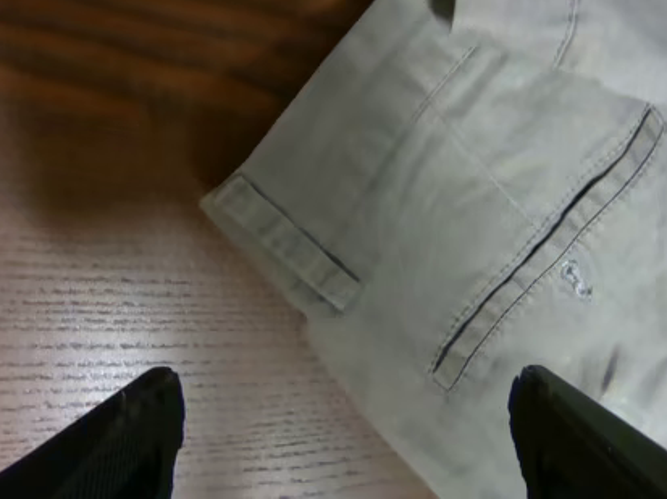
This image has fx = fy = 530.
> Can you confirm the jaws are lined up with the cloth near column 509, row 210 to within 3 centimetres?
No
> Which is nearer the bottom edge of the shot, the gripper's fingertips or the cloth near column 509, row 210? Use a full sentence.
The gripper's fingertips are closer to the bottom edge than the cloth near column 509, row 210.
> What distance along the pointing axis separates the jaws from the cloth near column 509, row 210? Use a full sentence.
The approach-axis offset between the TCP and the cloth near column 509, row 210 is 11.4 centimetres.
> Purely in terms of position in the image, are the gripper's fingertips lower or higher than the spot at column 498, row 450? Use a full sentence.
The gripper's fingertips are higher in the image.
